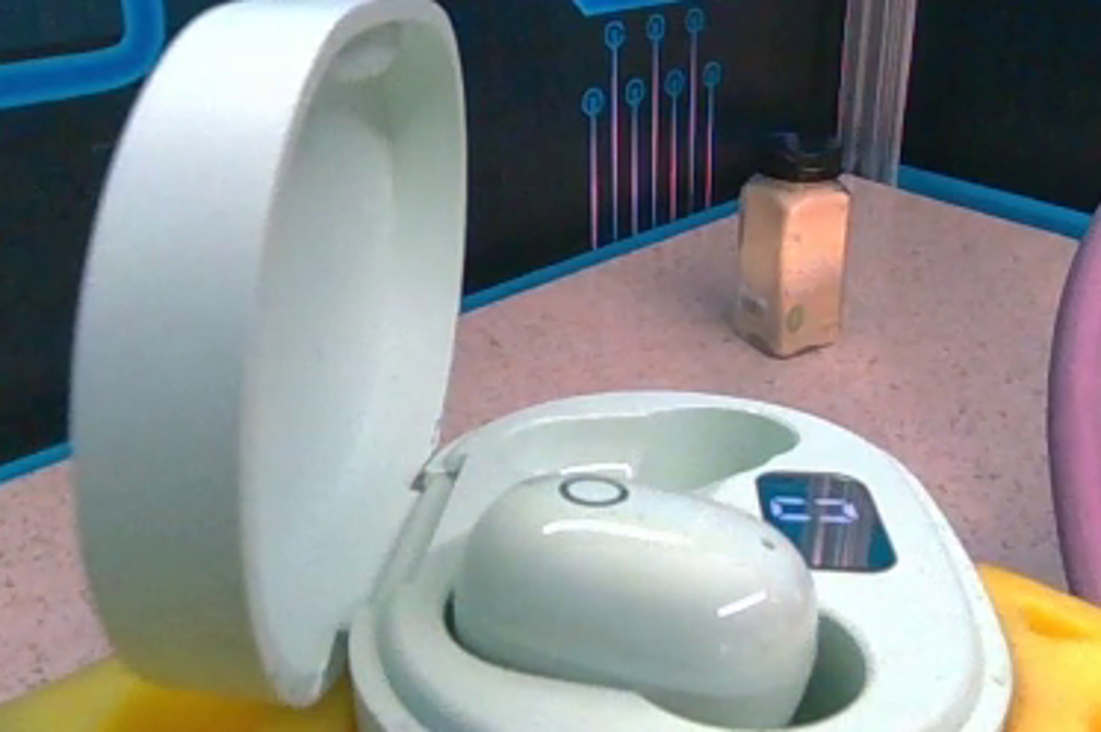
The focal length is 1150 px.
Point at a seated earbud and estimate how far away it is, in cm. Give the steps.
Location: (594, 579)
Edges: (468, 544), (814, 641)
Size in the image = sqrt((814 - 468)^2 + (641 - 544)^2) = 359 px
Actual size ≈ 2.0 cm
Depth = focal length * actual size / size in the image = 1150 * 2.0 / 359 = 6.4 cm
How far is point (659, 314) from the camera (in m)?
0.63
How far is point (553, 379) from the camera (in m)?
0.55
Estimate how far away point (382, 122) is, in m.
0.09
